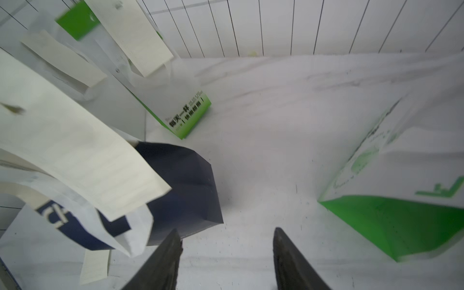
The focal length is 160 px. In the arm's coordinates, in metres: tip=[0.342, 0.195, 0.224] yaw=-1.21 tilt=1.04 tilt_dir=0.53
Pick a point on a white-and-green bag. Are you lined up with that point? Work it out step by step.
White-and-green bag: pixel (395, 191)
Spot straight below the gripper: (261, 246)
Error right in the image ≈ 0.123 m
Error up in the image ≈ 0.032 m
Image right, in the arm's axes = (cos(yaw), sin(yaw)) = (cos(-1.21), sin(-1.21)) = (0.353, -0.936)
Image up, in the arm's axes = (-sin(yaw), cos(yaw)) = (0.936, 0.353)
Move = error right × image right + error up × image up = 0.123 × (0.353, -0.936) + 0.032 × (0.936, 0.353) = (0.073, -0.104) m
New position = tip + move = (0.342, 0.195) + (0.073, -0.104) = (0.415, 0.091) m
Length of the move = √(0.073² + (-0.104)²) = 0.127 m
Lined up (within 0.02 m)? 0.127 ≥ 0.02, so no
